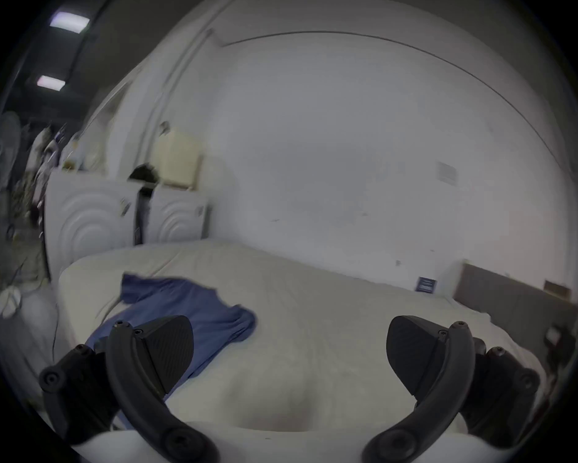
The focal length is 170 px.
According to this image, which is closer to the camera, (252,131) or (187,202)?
(187,202)

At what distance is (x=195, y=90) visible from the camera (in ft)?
4.78

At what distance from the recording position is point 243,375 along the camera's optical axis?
26.3 cm

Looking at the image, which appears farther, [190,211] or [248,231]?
[248,231]

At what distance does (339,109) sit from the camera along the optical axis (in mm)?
1198

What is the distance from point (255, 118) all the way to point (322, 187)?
906mm

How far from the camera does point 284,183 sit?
1.33 m

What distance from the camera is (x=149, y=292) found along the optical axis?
358 mm

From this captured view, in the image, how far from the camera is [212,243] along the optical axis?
1.00m

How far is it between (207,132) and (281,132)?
84.1cm

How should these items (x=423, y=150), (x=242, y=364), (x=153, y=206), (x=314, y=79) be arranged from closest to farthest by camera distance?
(x=242, y=364) → (x=153, y=206) → (x=423, y=150) → (x=314, y=79)

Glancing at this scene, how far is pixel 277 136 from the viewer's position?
4.365 ft

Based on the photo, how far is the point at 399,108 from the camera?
1074 millimetres

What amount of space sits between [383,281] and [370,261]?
0.19m

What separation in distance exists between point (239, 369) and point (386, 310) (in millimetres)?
793

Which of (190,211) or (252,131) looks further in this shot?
(252,131)

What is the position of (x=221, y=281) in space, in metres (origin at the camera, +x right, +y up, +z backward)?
(-0.251, -0.186, -0.609)

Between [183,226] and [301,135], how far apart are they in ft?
3.81

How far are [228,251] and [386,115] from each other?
1.59 metres

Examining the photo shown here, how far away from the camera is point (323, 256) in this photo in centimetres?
126.5

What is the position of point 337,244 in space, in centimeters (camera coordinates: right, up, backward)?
(35.1, -9.3, -124.1)

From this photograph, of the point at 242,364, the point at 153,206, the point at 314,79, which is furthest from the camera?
the point at 314,79

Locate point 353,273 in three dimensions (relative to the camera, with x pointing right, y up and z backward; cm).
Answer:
(47.0, -30.6, -121.1)
